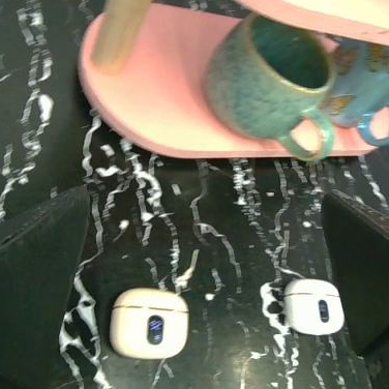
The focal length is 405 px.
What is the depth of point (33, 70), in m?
0.356
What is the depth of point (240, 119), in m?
0.356
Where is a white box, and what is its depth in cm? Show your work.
Pixel: (313, 306)
Edges: (314, 280), (314, 334)
Apparent span = 334 - 280 = 54 px
True span ≈ 4.4 cm
Distance from the camera = focal length * true span / apparent span = 405 * 4.4 / 54 = 33.0 cm
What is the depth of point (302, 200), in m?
0.423
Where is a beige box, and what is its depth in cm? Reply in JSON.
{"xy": [148, 322], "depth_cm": 27.3}
